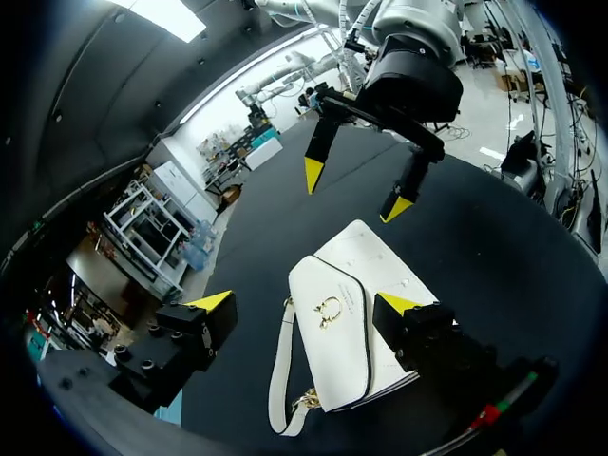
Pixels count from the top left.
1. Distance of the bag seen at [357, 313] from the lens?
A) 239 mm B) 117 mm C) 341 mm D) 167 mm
D
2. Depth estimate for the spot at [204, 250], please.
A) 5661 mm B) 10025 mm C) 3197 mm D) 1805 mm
C
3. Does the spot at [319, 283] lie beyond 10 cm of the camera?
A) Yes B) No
A
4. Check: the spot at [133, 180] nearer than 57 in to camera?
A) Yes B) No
B
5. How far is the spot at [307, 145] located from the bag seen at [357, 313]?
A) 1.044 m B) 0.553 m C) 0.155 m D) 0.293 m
A
